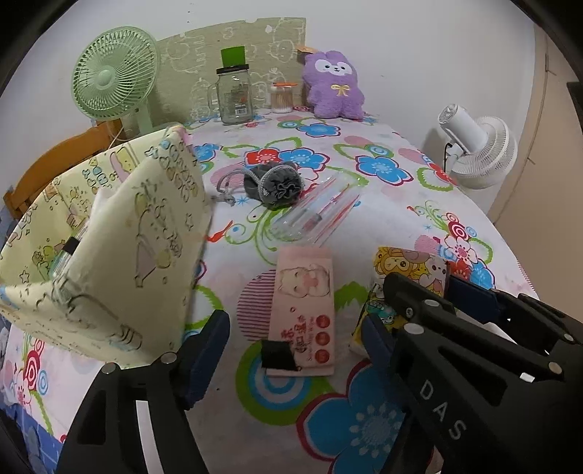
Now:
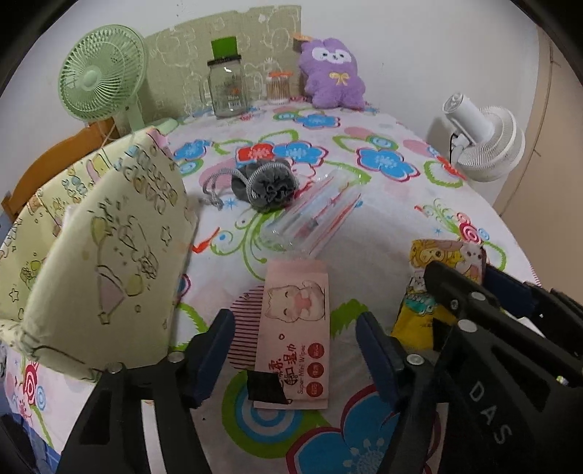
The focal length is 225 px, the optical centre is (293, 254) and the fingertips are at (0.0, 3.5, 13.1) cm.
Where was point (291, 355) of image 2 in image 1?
[301, 325]
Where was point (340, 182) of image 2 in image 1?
[341, 184]
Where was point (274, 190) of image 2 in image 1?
[284, 189]
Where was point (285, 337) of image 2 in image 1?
[295, 310]
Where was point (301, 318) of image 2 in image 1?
[309, 294]
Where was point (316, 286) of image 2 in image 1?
[322, 268]
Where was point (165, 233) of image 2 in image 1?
[189, 220]
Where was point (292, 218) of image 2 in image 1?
[299, 213]
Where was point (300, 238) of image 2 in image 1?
[306, 230]
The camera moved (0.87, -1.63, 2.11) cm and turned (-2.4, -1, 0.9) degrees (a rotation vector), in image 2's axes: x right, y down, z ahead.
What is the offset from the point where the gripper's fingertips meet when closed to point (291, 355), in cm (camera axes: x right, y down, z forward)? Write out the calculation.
Match in image 1: (301, 325)
Lens distortion: too large to triangulate
Depth by eye ≈ 11.1 cm
Right of the camera ≈ -0.1 cm
Down from the camera ≈ 5.4 cm
Offset = (right, down, depth) − fingertips = (-0.1, 5.4, 11.1) − (0.0, 3.5, 13.1) = (-0.1, 1.9, -2.0) cm
If I closed now, would that point be between the fingertips? maybe
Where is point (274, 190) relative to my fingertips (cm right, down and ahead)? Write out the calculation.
Match in image 1: (284, 189)
Lens distortion: small
With the camera's turn undone = (284, 189) rotated by (2.4, 1, -0.9) degrees = (287, 179)
Shift in x = 287 − 274 = 13 px
Pixels from centre = 287 − 293 = -6 px
Depth = (focal length × move right − pixels from centre × move ahead) / shift = (225 × 0.87 − (-6) × 2.11) / 13 = (195.75 − (-12.66)) / 13 = 208.41 / 13 = 16.0 cm
Right of the camera = (x − centre x) × depth / focal length = (274 − 293) × 16.0 / 225 = -1.4 cm
Down from the camera = (y − centre y) × depth / focal length = (190 − 254) × 16.0 / 225 = -4.6 cm
Offset = (right, down, depth) − fingertips = (-1.4, -4.6, 16.0) − (0.0, 3.5, 13.1) = (-1.4, -8.1, 2.9) cm
If I closed now, would that point be between the fingertips? no
